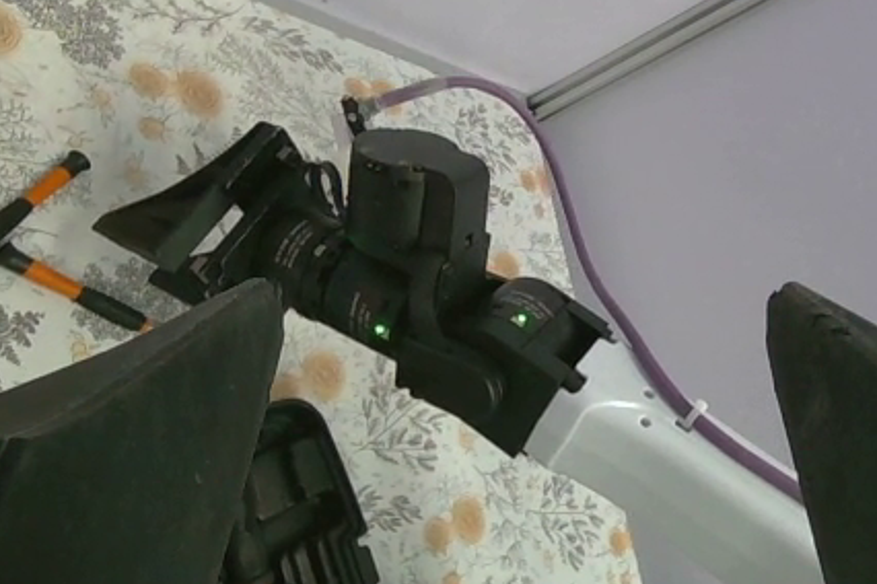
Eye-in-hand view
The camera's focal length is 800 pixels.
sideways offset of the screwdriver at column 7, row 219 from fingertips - Left by 31 centimetres
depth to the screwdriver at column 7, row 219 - 46 centimetres
